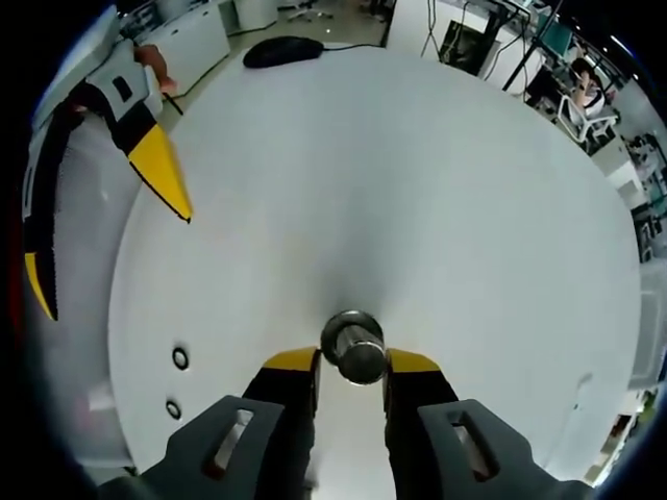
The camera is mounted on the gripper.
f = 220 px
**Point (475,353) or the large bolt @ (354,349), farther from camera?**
Point (475,353)

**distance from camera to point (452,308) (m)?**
0.138 m

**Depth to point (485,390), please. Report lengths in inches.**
4.8 in

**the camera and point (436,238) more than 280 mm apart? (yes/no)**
No

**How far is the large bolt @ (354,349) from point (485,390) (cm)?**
14.0 cm

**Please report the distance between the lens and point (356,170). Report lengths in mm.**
161 mm

